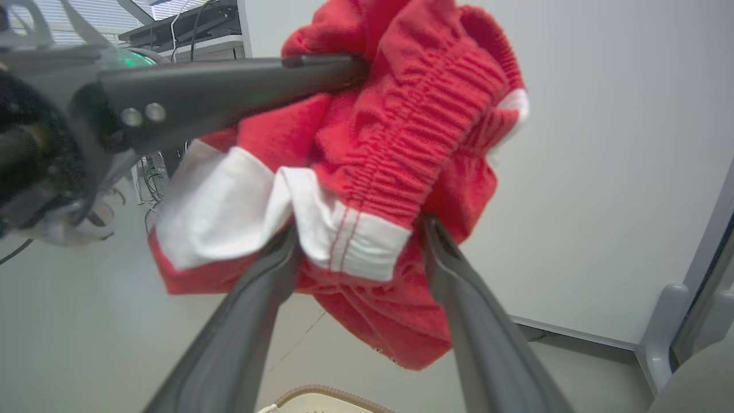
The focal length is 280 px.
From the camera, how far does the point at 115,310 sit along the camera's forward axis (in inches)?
33.87

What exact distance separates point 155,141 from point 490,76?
0.091 meters

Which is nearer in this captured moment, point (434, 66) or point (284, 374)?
point (434, 66)

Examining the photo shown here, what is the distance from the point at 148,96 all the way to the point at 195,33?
1083mm

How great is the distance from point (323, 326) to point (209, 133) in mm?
769

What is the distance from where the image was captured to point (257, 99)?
0.263 feet

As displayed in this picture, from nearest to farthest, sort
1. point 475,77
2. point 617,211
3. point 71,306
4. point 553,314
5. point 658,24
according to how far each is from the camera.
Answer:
point 475,77, point 658,24, point 617,211, point 553,314, point 71,306

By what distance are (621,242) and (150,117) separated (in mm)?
697

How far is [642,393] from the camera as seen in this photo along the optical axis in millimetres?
536

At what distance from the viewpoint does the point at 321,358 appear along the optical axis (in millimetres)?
667

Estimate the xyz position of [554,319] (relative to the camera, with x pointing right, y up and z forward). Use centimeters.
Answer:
(42.6, -25.8, 61.8)

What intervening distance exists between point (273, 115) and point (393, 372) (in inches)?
26.70

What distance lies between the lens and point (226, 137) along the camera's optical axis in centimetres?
8.6

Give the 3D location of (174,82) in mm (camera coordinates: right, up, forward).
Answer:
(-48, 31, 70)

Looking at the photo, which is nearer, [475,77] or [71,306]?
[475,77]

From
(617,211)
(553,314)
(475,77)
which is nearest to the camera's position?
(475,77)

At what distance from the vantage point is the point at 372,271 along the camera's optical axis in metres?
0.079

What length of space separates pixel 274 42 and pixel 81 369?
94.4cm

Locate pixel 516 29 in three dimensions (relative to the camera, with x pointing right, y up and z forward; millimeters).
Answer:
(257, 298, 464)

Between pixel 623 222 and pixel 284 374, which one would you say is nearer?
pixel 623 222

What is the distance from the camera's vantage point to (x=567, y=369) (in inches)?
23.84

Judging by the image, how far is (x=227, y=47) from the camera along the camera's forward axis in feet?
2.865

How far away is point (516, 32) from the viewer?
466 mm
